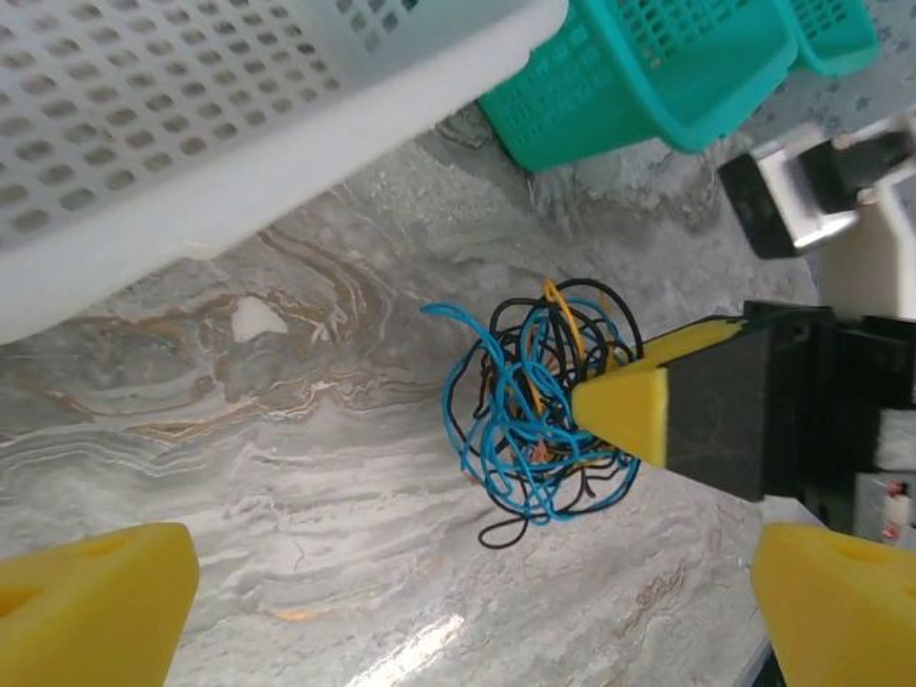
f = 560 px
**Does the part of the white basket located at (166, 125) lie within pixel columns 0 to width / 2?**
yes

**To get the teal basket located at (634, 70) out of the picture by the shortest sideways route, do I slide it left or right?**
right

